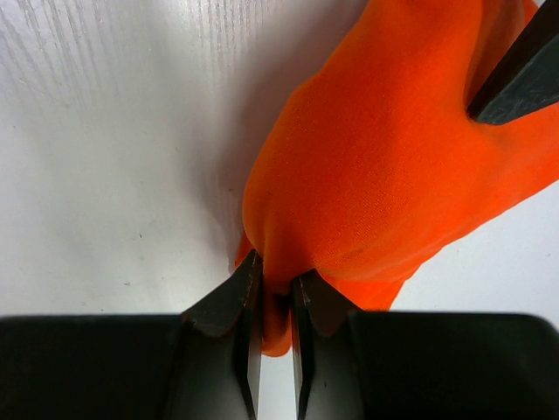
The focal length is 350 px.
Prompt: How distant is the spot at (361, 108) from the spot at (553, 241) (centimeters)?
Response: 31.3 centimeters

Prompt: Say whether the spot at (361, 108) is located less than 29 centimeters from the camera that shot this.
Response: Yes

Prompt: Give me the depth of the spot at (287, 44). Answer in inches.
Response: 6.0 inches

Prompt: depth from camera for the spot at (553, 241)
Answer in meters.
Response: 0.325 meters

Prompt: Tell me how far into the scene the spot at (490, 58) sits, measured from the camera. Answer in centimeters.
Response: 14.1 centimeters

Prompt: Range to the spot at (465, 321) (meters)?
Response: 0.032 meters

